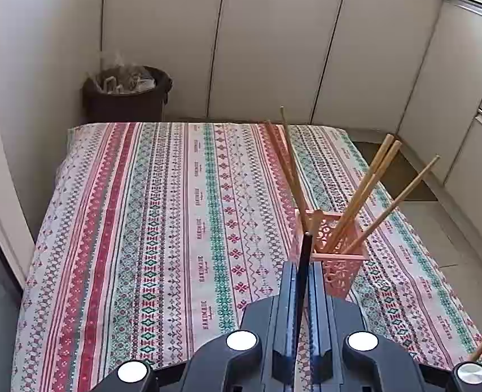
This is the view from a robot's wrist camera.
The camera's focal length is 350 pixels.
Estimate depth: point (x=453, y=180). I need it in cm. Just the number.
101
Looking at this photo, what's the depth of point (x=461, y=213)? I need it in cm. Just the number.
101
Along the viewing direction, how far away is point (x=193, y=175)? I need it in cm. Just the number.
59
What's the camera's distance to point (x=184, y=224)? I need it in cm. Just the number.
50
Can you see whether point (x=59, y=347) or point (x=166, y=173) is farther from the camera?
point (x=166, y=173)
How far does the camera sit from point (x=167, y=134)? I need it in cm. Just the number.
67
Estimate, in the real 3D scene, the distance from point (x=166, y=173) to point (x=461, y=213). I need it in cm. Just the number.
97
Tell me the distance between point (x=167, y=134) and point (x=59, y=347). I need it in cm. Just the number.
46
